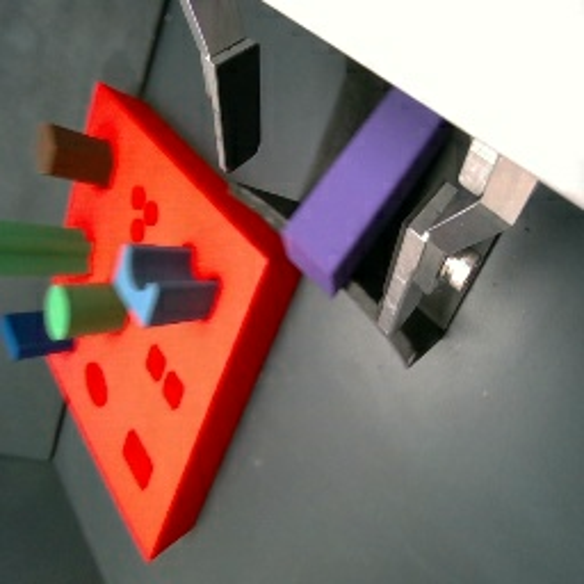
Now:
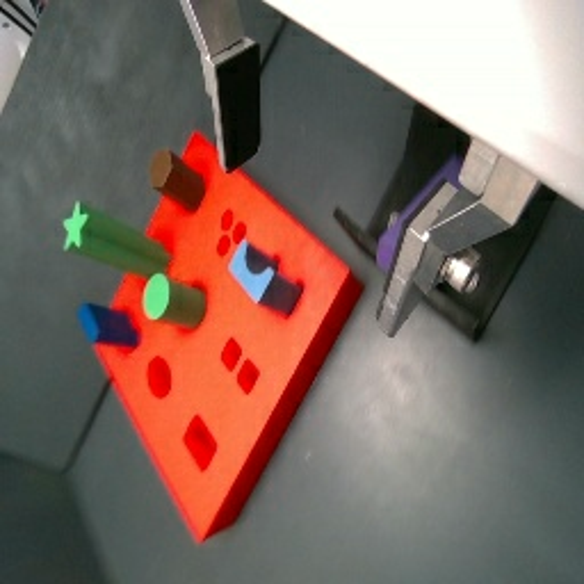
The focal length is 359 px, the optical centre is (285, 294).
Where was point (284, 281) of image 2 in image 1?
[183, 289]
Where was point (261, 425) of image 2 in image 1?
[190, 447]
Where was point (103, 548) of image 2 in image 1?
[88, 536]
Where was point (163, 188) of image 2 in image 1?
[52, 172]
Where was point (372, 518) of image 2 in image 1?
[327, 539]
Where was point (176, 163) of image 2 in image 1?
[66, 138]
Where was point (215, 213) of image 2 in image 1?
[126, 190]
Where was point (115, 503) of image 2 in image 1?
[91, 494]
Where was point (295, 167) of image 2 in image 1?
hidden
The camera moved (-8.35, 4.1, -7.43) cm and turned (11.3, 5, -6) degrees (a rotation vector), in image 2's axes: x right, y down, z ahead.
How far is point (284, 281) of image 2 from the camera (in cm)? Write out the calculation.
Match in image 1: (183, 289)
Lens distortion: small
With the camera's turn undone = (183, 289) rotated by (-11.3, -5, 6) degrees = (144, 348)
Parallax in x = 144 − 284 = -140 px
Pixels from centre = 144 − 285 = -141 px
Depth = (focal length × move right − pixels from centre × move ahead) / parallax = (359 × (-8.35) − (-141) × (-7.43)) / (-140) = (-2997.65 − 1047.63) / (-140) = -4045.28 / (-140) = 28.9 cm
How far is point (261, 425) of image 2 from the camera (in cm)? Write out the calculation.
Match in image 1: (190, 447)
Lens distortion: small, but non-square pixels can throw off triangulation
Depth by eye ≈ 31.3 cm
